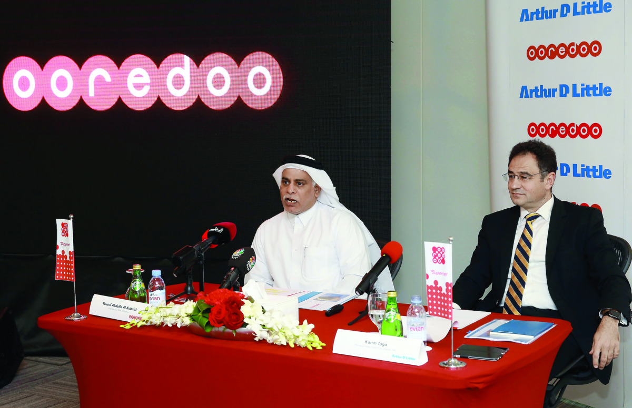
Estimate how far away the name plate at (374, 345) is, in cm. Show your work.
Edges: (334, 340), (426, 353)
True size across the line of sight ≈ 28.0 cm
Size in the image = sqrt((426 - 334)^2 + (353 - 340)^2) = 93 px
Focal length ≈ 590 px
Distance from the camera = focal length * true size / size in the image = 590 * 28.0 / 93 = 177.6 cm
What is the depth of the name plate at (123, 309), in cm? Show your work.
Edges: (93, 296), (149, 306)
True size across the line of sight ≈ 23.0 cm
Size in the image = sqrt((149 - 93)^2 + (306 - 296)^2) = 57 px
Distance from the camera = focal length * true size / size in the image = 590 * 23.0 / 57 = 238.1 cm
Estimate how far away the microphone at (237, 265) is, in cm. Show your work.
Edges: (250, 247), (227, 289)
True size across the line of sight ≈ 19.3 cm
Size in the image = sqrt((250 - 227)^2 + (289 - 247)^2) = 48 px
Distance from the camera = focal length * true size / size in the image = 590 * 19.3 / 48 = 237.2 cm
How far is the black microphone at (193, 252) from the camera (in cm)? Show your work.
Edges: (173, 271), (236, 226)
True size across the line of sight ≈ 35.0 cm
Size in the image = sqrt((236 - 173)^2 + (271 - 226)^2) = 77 px
Distance from the camera = focal length * true size / size in the image = 590 * 35.0 / 77 = 268.2 cm
